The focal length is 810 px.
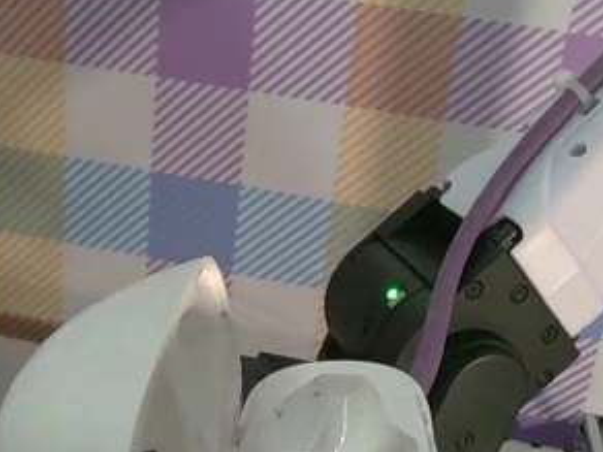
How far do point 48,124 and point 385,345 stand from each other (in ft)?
1.975

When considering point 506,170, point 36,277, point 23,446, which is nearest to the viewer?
point 23,446

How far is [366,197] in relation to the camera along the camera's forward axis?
29.32 inches

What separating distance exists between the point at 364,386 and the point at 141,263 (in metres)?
0.737

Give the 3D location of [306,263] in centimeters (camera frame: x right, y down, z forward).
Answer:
(0.6, 3.6, 77.2)

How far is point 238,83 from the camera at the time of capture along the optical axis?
0.740 meters

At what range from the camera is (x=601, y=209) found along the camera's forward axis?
0.265 metres

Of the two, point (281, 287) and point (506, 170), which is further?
point (281, 287)

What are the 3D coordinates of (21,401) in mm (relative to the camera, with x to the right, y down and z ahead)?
(-21, 14, 62)

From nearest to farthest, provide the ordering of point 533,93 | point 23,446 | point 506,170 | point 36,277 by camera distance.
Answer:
point 23,446 < point 506,170 < point 533,93 < point 36,277

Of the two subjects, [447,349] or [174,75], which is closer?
[447,349]

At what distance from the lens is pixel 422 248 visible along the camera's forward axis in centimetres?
28.6

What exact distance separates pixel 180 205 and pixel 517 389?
0.563 m

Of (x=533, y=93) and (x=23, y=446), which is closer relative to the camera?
(x=23, y=446)

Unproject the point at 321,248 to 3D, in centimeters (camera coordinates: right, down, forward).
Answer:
(1.9, 2.2, 76.4)

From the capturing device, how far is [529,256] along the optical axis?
0.259 meters

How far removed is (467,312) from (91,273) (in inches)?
24.68

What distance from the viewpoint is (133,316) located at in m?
0.069

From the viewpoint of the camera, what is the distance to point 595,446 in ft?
2.278

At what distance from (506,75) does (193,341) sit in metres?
0.653

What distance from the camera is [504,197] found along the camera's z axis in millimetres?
275

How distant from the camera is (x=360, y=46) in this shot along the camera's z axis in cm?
70.7

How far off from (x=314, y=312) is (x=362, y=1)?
0.290 meters
